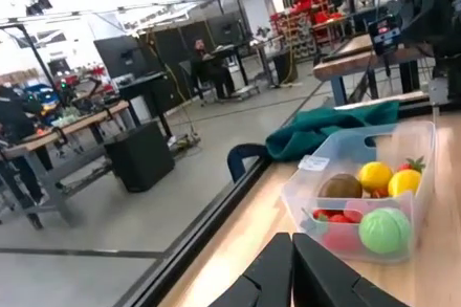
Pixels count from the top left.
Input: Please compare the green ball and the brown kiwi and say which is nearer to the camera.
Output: the green ball
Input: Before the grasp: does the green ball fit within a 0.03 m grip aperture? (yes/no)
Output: no
